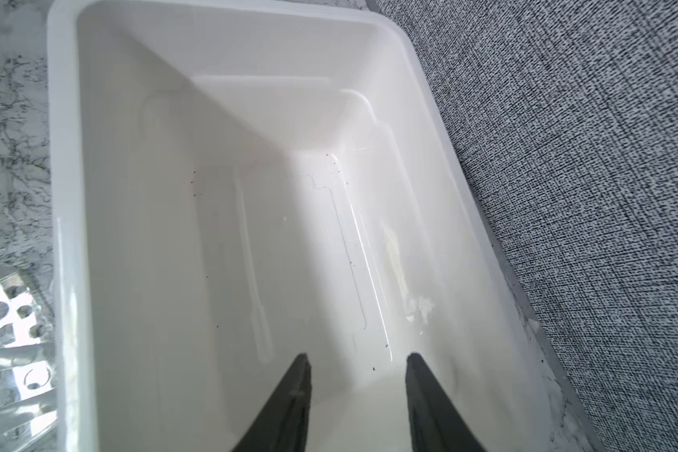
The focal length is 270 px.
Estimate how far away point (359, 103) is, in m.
0.296
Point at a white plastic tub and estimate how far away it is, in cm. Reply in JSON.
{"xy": [269, 225], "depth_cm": 31.9}
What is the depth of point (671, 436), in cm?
33.1
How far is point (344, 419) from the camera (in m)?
0.284
